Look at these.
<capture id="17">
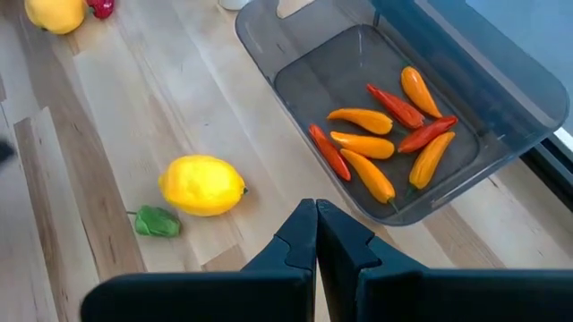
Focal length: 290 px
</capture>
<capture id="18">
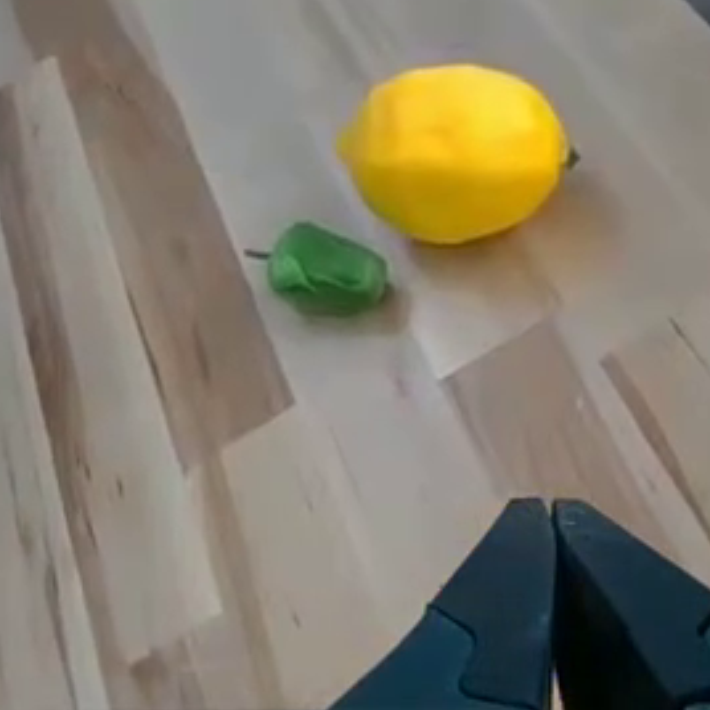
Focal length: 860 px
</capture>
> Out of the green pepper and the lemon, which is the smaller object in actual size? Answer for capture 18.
green pepper
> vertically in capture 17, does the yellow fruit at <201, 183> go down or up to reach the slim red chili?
up
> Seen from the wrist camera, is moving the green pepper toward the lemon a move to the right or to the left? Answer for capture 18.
right
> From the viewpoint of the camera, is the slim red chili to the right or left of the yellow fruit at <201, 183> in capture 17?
right
